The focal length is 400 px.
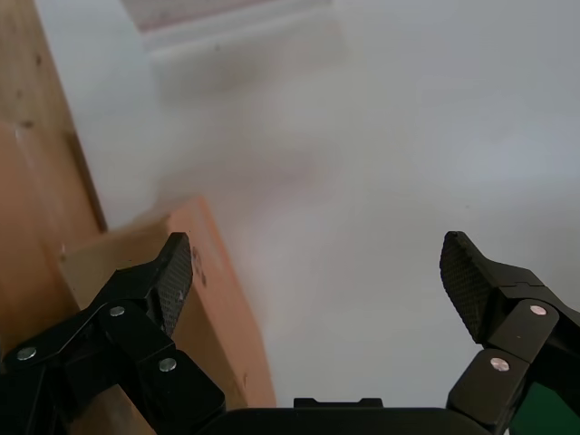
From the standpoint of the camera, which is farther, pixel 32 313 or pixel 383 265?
pixel 383 265

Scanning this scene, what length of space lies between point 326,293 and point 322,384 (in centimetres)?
11.9

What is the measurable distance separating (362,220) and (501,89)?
0.213 m

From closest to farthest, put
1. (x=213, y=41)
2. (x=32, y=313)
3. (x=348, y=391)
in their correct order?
(x=32, y=313) < (x=213, y=41) < (x=348, y=391)

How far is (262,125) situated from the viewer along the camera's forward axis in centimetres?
39.3

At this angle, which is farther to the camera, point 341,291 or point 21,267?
point 341,291

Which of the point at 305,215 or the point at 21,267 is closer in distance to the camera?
the point at 21,267

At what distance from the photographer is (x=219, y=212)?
1.317 ft

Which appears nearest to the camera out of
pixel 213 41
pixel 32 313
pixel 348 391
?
pixel 32 313

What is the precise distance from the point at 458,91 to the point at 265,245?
266 mm

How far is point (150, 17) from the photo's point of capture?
35.2 centimetres

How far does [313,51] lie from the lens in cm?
38.9

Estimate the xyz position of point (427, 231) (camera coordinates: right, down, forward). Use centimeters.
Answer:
(15.8, 1.6, 45.6)

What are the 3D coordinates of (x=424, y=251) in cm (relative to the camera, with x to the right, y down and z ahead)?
(15.7, 4.0, 46.1)

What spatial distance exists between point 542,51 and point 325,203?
0.295m

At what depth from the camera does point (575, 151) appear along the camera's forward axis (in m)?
0.474

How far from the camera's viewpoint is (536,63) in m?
0.440

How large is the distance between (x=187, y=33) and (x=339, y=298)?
12.43 inches

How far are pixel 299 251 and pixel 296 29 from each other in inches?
8.81

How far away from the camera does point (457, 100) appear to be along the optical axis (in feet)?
1.412

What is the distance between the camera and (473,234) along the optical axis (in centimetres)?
46.9

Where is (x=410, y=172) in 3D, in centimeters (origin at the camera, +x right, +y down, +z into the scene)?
(13.2, -4.9, 43.7)

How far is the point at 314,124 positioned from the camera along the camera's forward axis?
404 mm
